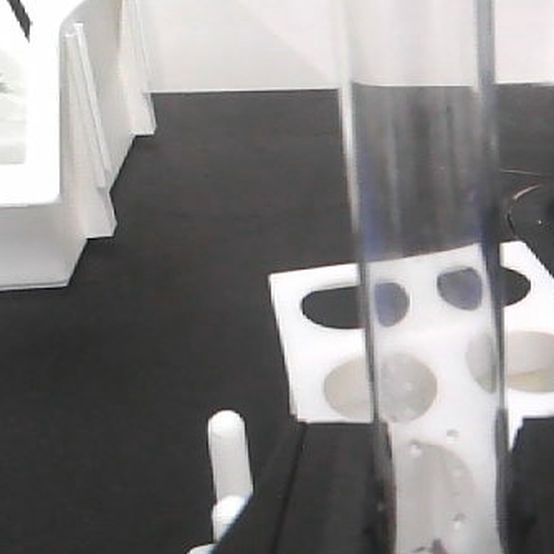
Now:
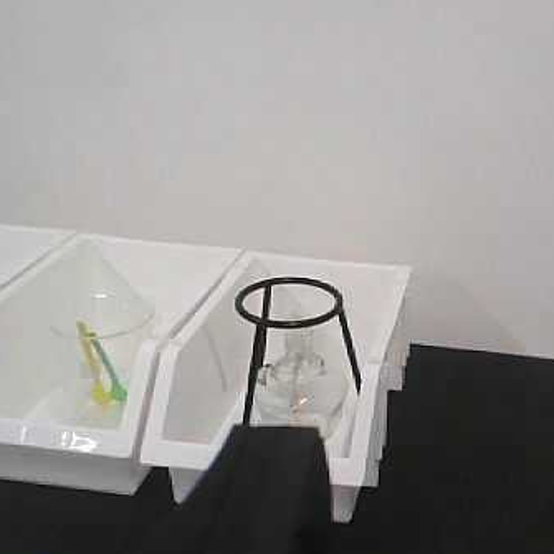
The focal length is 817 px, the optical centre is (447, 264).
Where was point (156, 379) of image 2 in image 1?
out of view
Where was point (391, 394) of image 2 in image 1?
[135, 138]
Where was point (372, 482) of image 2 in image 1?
[102, 226]
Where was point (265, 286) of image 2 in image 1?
out of view
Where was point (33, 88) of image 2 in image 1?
out of view
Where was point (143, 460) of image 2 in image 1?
out of view
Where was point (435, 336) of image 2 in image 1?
[202, 79]
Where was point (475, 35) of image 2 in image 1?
out of view
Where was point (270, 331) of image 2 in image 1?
out of view
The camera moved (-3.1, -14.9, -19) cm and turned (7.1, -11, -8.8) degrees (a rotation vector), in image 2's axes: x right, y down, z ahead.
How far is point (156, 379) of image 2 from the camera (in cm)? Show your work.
In image 1: out of view, so can't triangulate
Depth: about 56.8 cm
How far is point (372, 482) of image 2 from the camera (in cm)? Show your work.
In image 1: (102, 226)
Lens distortion: small
Without the rotation = (102, 226) rotated by (-7.1, 11, 8.8) degrees = (276, 289)
Disparity in y = 289 - 482 = -193 px
Pixels from centre = 289 - 264 = 25 px
Depth = (focal length * move down - pixels from centre * move ahead) / disparity = (817 * (-14.9) - 25 * (-19)) / (-193) = (-12173.3 - (-475)) / (-193) = -11698.3 / (-193) = 60.6 cm
